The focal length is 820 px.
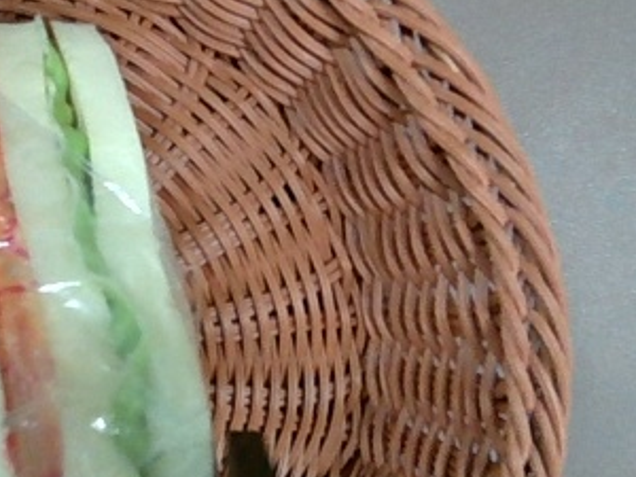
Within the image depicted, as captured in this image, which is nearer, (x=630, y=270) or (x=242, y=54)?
(x=242, y=54)

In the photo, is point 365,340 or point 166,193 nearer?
point 166,193

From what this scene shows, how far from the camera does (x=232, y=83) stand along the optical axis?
0.217 metres

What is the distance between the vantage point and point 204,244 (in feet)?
0.716

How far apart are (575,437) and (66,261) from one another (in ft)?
0.592

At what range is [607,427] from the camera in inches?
10.51

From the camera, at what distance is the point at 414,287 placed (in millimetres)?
215

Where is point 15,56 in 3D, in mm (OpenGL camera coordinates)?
(-64, 39, -166)

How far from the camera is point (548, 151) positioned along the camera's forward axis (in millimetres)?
248

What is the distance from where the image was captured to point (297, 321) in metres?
0.228

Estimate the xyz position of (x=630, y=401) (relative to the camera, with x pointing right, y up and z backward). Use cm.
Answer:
(9.3, -4.9, -26.7)

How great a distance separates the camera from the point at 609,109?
0.249 m

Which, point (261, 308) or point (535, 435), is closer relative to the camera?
point (535, 435)

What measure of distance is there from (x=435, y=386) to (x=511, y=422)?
2.5 cm

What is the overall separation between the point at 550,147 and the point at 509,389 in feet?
0.276

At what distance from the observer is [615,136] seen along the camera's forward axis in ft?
0.823

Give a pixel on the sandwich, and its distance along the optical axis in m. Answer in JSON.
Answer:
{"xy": [47, 357], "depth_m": 0.138}

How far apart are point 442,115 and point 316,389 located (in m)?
0.091
